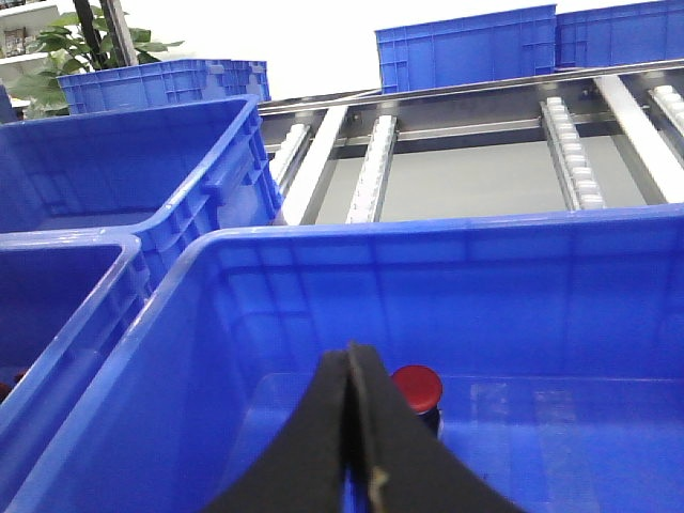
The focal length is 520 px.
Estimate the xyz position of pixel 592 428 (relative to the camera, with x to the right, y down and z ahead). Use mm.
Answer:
(193, 140, 404)

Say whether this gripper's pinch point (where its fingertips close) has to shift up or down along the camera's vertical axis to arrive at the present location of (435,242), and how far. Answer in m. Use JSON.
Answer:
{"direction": "up", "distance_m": 0.034}

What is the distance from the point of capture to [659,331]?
0.398 metres

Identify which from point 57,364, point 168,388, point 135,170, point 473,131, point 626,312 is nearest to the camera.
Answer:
point 57,364

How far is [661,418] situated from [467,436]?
5.67 inches

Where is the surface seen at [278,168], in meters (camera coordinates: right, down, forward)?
(-0.103, -0.130, 0.900)

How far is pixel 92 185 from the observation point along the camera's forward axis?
0.831 meters

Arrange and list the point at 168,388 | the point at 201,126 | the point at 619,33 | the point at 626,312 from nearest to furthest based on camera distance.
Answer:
the point at 168,388 → the point at 626,312 → the point at 201,126 → the point at 619,33

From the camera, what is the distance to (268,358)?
49.1 centimetres

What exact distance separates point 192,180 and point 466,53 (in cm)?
100.2

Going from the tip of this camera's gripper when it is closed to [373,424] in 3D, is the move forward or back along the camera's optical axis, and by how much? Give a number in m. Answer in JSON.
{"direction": "back", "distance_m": 0.034}

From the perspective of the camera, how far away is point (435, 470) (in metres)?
0.069

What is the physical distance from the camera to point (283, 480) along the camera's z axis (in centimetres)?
6.8

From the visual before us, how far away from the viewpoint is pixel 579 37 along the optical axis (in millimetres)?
1542

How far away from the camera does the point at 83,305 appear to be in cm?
37.8

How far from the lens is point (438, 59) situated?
1332 mm

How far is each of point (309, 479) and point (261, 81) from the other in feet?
6.535

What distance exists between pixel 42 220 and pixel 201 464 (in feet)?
2.081

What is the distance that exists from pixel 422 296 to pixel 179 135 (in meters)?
0.485

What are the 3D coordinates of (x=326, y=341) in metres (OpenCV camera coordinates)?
(-0.011, 0.086, 0.468)

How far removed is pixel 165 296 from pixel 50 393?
89 mm

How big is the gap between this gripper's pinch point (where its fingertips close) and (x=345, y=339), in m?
0.349

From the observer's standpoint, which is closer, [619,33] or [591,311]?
[591,311]

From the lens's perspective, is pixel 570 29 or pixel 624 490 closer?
pixel 624 490

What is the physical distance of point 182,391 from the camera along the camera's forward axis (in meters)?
0.376

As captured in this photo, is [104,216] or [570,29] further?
[570,29]

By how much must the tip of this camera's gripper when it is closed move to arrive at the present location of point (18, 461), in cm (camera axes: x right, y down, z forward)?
(-18.4, 9.1, 18.3)
